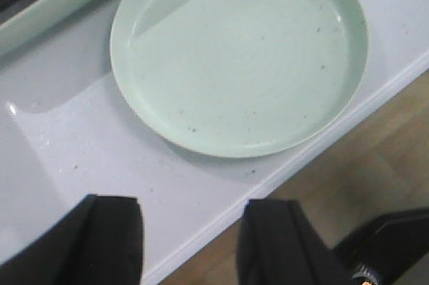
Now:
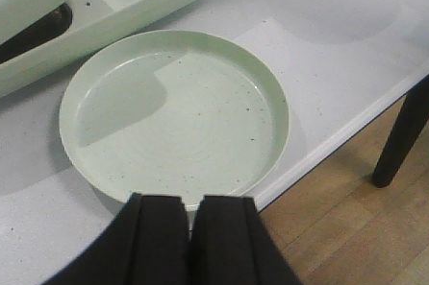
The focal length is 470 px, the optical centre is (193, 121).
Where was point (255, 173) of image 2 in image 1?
[324, 109]
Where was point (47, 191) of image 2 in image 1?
[106, 129]
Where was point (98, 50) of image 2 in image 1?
out of view
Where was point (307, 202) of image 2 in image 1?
hidden
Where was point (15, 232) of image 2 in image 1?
[80, 172]
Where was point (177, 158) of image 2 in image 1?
[238, 92]
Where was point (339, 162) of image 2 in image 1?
hidden
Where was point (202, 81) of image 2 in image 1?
out of view
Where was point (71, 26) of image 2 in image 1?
out of view
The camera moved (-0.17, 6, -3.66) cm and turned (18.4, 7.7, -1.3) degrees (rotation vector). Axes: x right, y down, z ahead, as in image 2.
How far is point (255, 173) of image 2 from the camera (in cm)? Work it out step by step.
Same point in image 1: (324, 109)
Lens distortion: small
Without the rotation = (324, 109) rotated by (-18.4, -7.7, 1.3) degrees = (260, 265)
Shift in y = 265 − 173 = 92 px
Pixels from centre = 265 − 121 = 144 px
Depth = (focal length × move down − pixels from centre × move ahead) ÷ shift = (470 × 6 − 144 × (-3.66)) ÷ 92 = (2820 − (-527.04)) ÷ 92 = 3347.04 ÷ 92 = 36.4 cm
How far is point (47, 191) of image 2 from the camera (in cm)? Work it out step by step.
Same point in image 1: (106, 129)
Lens distortion: small
Without the rotation = (106, 129) rotated by (-18.4, -7.7, 1.3) degrees = (29, 287)
Shift in y = 287 − 191 = 96 px
Pixels from centre = 287 − 121 = 166 px
Depth = (focal length × move down − pixels from centre × move ahead) ÷ shift = (470 × 6 − 166 × (-3.66)) ÷ 96 = (2820 − (-607.56)) ÷ 96 = 3427.56 ÷ 96 = 35.7 cm
